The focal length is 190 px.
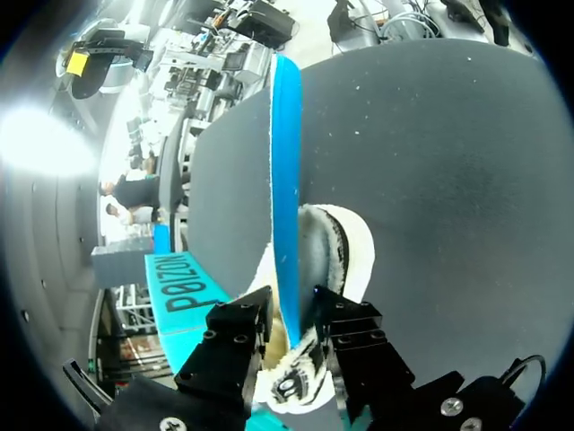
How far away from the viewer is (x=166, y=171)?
1263mm

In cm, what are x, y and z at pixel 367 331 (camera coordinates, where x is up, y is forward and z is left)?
(-4.8, 6.8, -3.3)

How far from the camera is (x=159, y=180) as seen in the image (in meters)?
2.076

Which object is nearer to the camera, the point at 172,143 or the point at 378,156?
the point at 378,156

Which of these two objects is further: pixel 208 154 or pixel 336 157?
pixel 208 154

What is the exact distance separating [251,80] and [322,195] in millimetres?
1984

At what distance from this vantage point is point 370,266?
0.465 feet

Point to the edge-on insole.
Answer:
[285, 180]

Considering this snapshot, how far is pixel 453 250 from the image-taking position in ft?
0.319

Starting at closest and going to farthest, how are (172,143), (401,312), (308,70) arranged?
(401,312), (308,70), (172,143)

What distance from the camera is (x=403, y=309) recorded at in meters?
0.122

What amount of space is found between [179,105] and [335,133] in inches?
171.60

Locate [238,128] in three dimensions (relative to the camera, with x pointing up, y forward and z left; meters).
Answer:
(0.173, 0.317, 0.103)

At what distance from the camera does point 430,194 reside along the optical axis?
110mm

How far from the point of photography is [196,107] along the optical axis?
2430 mm

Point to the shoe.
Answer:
[350,245]

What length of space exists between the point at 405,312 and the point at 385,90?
192 millimetres

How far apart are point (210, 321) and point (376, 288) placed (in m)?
0.128

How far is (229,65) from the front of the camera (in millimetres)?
1276
